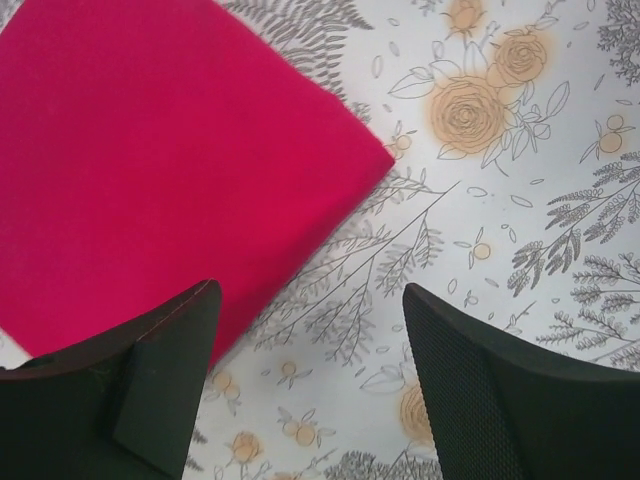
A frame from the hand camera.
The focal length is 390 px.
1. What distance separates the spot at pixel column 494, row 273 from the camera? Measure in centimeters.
22.0 centimeters
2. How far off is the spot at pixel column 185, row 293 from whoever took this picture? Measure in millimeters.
127 millimeters
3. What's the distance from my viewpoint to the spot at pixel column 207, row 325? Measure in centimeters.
13.0 centimeters
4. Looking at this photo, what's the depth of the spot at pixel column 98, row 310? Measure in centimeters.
22.6 centimeters
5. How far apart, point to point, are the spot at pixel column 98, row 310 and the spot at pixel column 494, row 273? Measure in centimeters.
22.8 centimeters
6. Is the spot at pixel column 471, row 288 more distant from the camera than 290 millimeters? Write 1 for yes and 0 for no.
0
